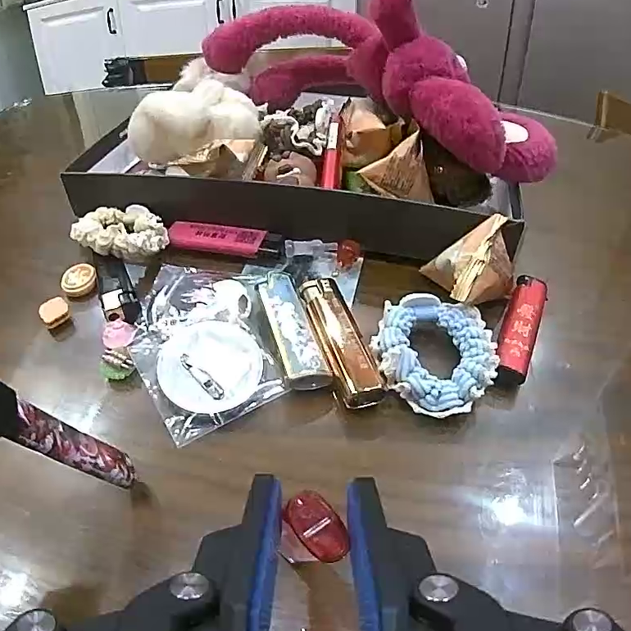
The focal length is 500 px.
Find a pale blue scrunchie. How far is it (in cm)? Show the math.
Position in the image: (436, 397)
Opposite edges: (372, 338), (496, 374)
Apparent size = √((496 - 372)² + (374 - 338)²) = 129 px
Physical size ≈ 6.2 cm
Depth = focal length · physical size / apparent size = 500 · 6.2 / 129 = 24.0 cm
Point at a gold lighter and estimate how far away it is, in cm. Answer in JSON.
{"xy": [359, 383], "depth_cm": 22.8}
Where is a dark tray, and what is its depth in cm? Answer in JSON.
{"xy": [413, 231], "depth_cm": 28.6}
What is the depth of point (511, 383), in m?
0.24
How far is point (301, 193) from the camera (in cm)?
28.6
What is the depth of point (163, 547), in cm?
19.2
